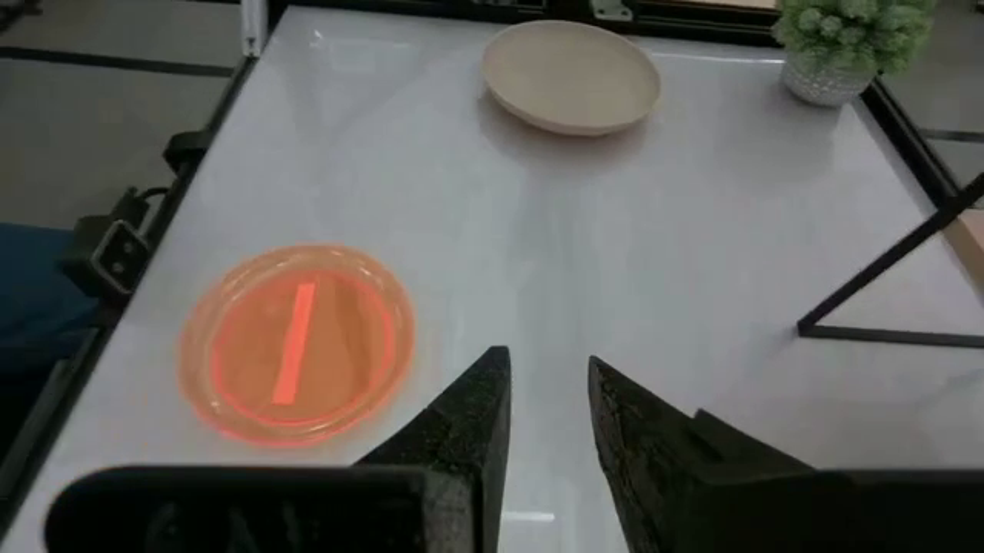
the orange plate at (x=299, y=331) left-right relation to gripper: left
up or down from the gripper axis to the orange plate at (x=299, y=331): down
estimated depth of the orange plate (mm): 358
